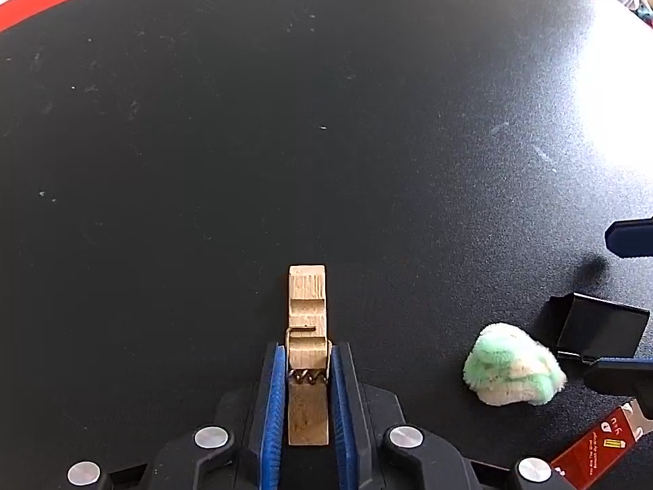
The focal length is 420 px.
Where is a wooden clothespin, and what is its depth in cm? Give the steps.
Pixel: (308, 337)
Endpoints: (307, 265), (307, 445)
Span in the image = 445 - 265 = 180 px
Actual span ~ 5.8 cm
Depth = focal length * actual span / span in the image = 420 * 5.8 / 180 = 13.5 cm
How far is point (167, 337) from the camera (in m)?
0.13
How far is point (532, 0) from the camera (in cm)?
25.1
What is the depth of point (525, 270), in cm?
14.3
